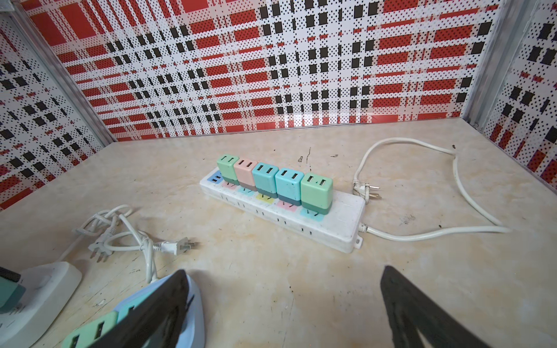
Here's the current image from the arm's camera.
I need to move sideways to line up with the power strip at (331, 228), and the move is 6.6 centimetres to the right.
For the fingers to line up with the mint green plug at (316, 185), the hand should shift 4.6 centimetres to the right.
Along the tool axis, the power strip at (331, 228) sits beyond the tool tip by 13.7 centimetres.
Looking down the gripper's axis, the fingertips are behind the mint green plug at (316, 185) by 16.1 centimetres.
